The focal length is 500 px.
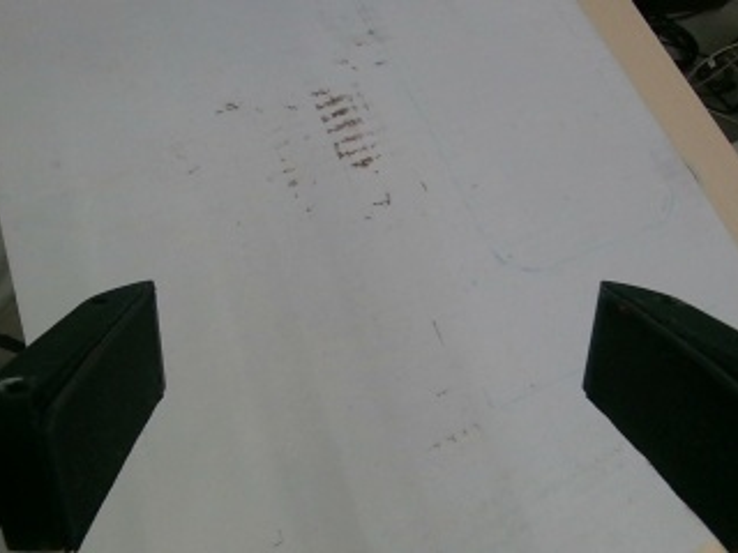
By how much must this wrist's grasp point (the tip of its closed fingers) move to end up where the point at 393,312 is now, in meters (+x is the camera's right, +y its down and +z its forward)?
(0.016, 0.017, 0.219)

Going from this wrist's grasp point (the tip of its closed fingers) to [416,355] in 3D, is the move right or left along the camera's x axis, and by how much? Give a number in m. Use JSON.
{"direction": "right", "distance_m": 0.030}

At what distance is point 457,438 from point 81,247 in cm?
26.2

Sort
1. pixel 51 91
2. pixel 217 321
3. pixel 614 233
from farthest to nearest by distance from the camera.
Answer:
pixel 614 233 > pixel 51 91 > pixel 217 321

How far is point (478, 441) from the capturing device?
0.32 m

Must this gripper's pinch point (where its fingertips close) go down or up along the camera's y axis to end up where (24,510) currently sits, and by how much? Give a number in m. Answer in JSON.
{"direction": "down", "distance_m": 0.024}

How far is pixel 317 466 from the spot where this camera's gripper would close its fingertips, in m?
0.21

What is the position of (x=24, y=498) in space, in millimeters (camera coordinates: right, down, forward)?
(-44, 29, 60)

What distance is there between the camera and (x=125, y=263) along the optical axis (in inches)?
11.87

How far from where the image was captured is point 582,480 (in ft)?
1.06

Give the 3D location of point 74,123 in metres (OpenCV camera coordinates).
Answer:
(-0.201, -0.105, 0.324)

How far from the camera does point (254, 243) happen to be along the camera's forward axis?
326 millimetres

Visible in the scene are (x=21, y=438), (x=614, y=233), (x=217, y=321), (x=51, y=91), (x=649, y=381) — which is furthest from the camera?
(x=614, y=233)

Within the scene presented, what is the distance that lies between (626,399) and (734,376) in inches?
0.86

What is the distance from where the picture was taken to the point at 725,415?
7.1cm

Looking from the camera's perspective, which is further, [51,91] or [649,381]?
[51,91]

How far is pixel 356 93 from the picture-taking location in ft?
1.26

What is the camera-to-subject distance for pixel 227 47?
37.3 cm

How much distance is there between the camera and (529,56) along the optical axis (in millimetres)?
440

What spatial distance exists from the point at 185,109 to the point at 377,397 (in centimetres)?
23.9

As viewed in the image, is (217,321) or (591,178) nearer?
(217,321)

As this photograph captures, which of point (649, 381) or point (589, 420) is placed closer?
point (649, 381)

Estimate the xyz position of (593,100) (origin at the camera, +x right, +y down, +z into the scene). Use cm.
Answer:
(18.9, -14.9, 43.9)

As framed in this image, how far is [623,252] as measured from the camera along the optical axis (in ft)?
1.28

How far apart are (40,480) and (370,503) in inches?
10.04

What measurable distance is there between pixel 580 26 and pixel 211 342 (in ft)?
1.40
